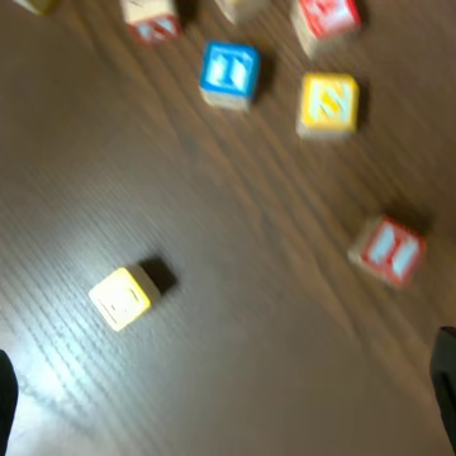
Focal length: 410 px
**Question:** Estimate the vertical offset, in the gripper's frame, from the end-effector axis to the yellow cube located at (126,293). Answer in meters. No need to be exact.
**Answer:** down 0.07 m

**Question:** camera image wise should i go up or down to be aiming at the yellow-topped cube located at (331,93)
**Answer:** up

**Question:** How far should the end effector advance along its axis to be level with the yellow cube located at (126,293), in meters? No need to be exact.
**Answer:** ~0.14 m

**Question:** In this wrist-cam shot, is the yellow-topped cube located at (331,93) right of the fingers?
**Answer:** yes

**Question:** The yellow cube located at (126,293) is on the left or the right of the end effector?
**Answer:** left

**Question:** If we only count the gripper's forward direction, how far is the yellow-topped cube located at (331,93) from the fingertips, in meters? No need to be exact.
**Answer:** ~0.18 m

